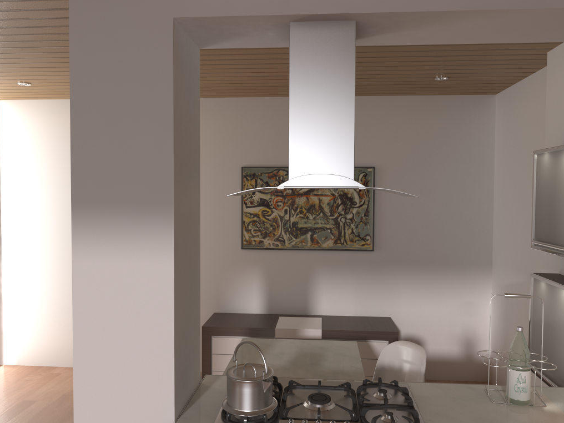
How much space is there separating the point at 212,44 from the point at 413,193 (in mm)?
3005

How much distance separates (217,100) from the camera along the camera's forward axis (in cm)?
477

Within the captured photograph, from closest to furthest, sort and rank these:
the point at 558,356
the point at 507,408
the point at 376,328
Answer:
the point at 507,408 → the point at 558,356 → the point at 376,328

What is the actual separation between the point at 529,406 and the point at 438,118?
310 cm

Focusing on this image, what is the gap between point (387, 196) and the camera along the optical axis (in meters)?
4.68

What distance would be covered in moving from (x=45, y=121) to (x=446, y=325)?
4.41 m

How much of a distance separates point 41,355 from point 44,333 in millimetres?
233

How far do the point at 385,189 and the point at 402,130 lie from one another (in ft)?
9.81

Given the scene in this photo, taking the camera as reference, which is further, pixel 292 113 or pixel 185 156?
pixel 185 156

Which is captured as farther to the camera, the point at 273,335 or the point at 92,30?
the point at 273,335

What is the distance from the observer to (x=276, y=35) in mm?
2019

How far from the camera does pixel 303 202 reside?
473cm

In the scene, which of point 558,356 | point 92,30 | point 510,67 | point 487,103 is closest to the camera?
point 92,30

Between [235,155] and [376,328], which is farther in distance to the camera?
[235,155]

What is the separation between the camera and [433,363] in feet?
15.4

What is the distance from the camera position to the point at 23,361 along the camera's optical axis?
504cm

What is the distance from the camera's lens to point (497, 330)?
4.48 m

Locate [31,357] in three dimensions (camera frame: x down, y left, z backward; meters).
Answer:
(1.49, 2.56, -5.03)

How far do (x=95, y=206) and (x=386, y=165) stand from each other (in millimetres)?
3297

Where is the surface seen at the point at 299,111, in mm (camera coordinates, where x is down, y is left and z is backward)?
(-380, -66, -1869)

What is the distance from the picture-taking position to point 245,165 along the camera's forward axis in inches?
188

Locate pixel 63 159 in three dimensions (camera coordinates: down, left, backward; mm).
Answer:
(-519, 2189, -4924)

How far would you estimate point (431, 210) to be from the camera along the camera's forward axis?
465cm
